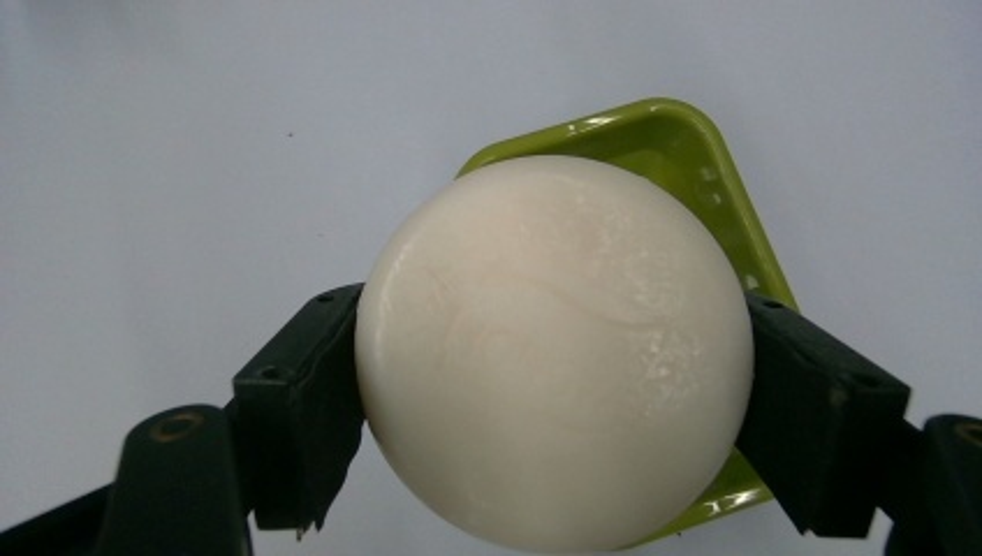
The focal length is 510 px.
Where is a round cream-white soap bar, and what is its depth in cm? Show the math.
Pixel: (554, 344)
Opposite edges: (357, 353), (751, 353)
Apparent size = 751 - 357 = 394 px
True size: about 6.0 cm
Distance = focal length * true size / apparent size = 510 * 6.0 / 394 = 7.8 cm
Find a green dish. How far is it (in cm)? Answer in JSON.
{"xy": [656, 137], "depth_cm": 17.6}
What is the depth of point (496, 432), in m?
0.072
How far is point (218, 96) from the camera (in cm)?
21.2
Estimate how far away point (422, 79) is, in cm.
21.2
